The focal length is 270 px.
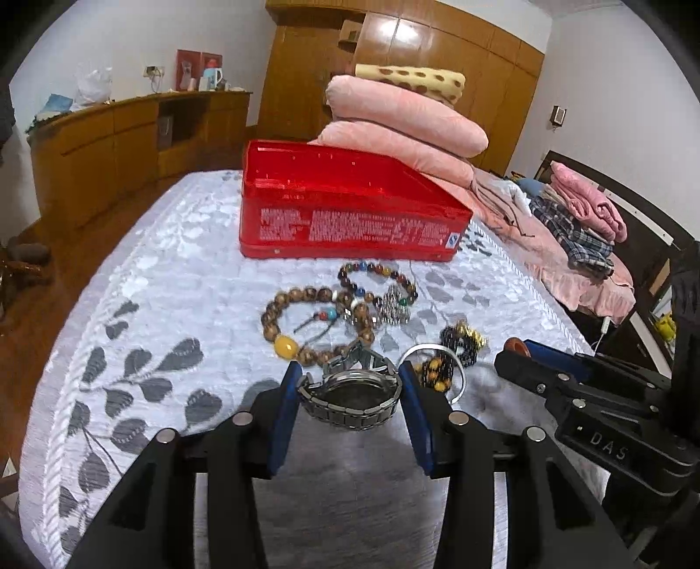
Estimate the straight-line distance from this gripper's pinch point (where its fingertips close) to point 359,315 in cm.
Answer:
6.3

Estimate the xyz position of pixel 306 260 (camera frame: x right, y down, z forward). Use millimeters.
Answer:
(-40, -35, 243)

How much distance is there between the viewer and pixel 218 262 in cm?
21.2

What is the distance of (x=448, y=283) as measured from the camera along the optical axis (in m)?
0.272

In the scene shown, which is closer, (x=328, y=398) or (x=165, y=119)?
(x=328, y=398)

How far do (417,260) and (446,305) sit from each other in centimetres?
7.2

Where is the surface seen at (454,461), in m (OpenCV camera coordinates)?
(0.029, 0.046, 0.062)

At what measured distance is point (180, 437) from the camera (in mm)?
64

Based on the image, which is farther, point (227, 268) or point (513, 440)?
point (227, 268)

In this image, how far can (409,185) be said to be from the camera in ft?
1.281

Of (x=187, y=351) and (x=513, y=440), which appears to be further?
(x=187, y=351)

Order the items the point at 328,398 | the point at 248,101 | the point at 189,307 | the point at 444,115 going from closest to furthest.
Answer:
the point at 328,398 < the point at 189,307 < the point at 444,115 < the point at 248,101

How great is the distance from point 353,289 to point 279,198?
0.095 metres

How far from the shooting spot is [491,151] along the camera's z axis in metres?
2.736

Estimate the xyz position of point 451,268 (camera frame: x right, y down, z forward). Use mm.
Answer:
(119, -35, 300)

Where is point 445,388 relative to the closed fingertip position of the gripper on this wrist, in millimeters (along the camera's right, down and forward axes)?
(61, 22, 27)

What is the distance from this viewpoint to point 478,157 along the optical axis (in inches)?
111.23

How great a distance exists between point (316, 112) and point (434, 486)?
399.0 centimetres

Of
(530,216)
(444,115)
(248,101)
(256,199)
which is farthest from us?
(248,101)

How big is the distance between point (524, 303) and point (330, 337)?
0.255m

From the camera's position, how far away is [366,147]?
87.9 centimetres

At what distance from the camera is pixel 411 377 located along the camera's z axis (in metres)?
0.104

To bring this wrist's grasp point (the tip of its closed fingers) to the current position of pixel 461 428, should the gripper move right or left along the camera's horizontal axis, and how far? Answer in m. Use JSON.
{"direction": "right", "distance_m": 0.034}

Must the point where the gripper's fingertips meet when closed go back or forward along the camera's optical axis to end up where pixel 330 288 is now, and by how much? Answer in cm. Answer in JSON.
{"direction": "forward", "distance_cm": 9.1}

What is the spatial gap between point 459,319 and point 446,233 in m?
0.102

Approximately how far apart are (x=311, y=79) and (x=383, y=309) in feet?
12.953

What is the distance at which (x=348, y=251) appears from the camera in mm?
253
